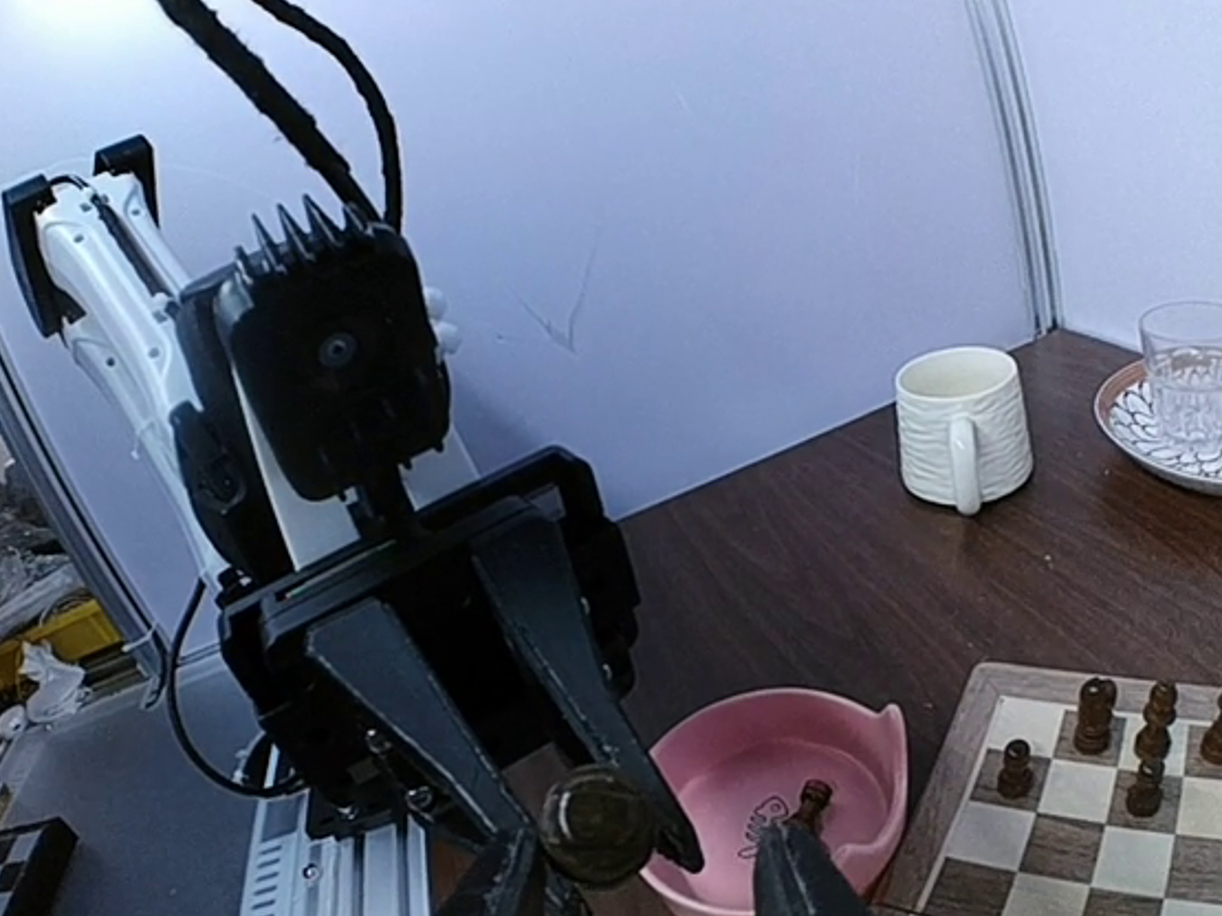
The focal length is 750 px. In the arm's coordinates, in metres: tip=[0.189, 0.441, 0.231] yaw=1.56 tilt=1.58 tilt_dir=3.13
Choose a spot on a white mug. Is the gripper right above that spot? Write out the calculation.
White mug: pixel (963, 426)
Where the gripper would land: (650, 863)
Error right in the image ≈ 0.171 m
Error up in the image ≈ 0.360 m
Image right, in the arm's axes = (cos(yaw), sin(yaw)) = (cos(1.56), sin(1.56)) = (0.011, 1.000)
Image up, in the arm's axes = (-sin(yaw), cos(yaw)) = (-1.000, 0.011)
Move = error right × image right + error up × image up = 0.171 × (0.011, 1.000) + 0.360 × (-1.000, 0.011) = (-0.358, 0.175) m
Goal = tip + move = (0.189, 0.441) + (-0.358, 0.175) = (-0.169, 0.616) m
Distance to move = √((-0.358)² + 0.175²) = 0.398 m
Lined up (within 0.02 m)? 0.398 ≥ 0.02, so no
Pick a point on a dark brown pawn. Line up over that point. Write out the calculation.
Dark brown pawn: pixel (1016, 776)
Where the gripper would land: (650, 863)
Error right in the image ≈ 0.103 m
Error up in the image ≈ 0.129 m
Image right, in the arm's axes = (cos(yaw), sin(yaw)) = (cos(1.56), sin(1.56)) = (0.011, 1.000)
Image up, in the arm's axes = (-sin(yaw), cos(yaw)) = (-1.000, 0.011)
Move = error right × image right + error up × image up = 0.103 × (0.011, 1.000) + 0.129 × (-1.000, 0.011) = (-0.128, 0.104) m
Goal = tip + move = (0.189, 0.441) + (-0.128, 0.104) = (0.061, 0.545) m
Distance to move = √((-0.128)² + 0.104²) = 0.165 m
Lined up to begin with (within 0.02 m)? 0.165 ≥ 0.02, so no
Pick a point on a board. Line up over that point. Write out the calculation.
Board: pixel (1046, 892)
Where the gripper would land: (650, 863)
Error right in the image ≈ 0.097 m
Error up in the image ≈ 0.077 m, after correcting for the viewing angle (in raw pixels, the point is below the landing spot)
Image right, in the arm's axes = (cos(yaw), sin(yaw)) = (cos(1.56), sin(1.56)) = (0.011, 1.000)
Image up, in the arm's axes = (-sin(yaw), cos(yaw)) = (-1.000, 0.011)
Move = error right × image right + error up × image up = 0.097 × (0.011, 1.000) + 0.077 × (-1.000, 0.011) = (-0.076, 0.098) m
Goal = tip + move = (0.189, 0.441) + (-0.076, 0.098) = (0.113, 0.539) m
Distance to move = √((-0.076)² + 0.098²) = 0.124 m
Lined up to begin with (within 0.02 m)? 0.124 ≥ 0.02, so no
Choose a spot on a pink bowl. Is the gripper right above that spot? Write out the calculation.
Pink bowl: pixel (738, 760)
Where the gripper would land: (650, 863)
Error right in the image ≈ -0.015 m, after correcting for the viewing angle (in raw pixels, the point is right of the landing spot)
Error up in the image ≈ 0.206 m
Image right, in the arm's axes = (cos(yaw), sin(yaw)) = (cos(1.56), sin(1.56)) = (0.011, 1.000)
Image up, in the arm's axes = (-sin(yaw), cos(yaw)) = (-1.000, 0.011)
Move = error right × image right + error up × image up = -0.015 × (0.011, 1.000) + 0.206 × (-1.000, 0.011) = (-0.206, -0.013) m
Goal = tip + move = (0.189, 0.441) + (-0.206, -0.013) = (-0.017, 0.428) m
Distance to move = √((-0.206)² + (-0.013)²) = 0.206 m
Lined up (within 0.02 m)? 0.206 ≥ 0.02, so no
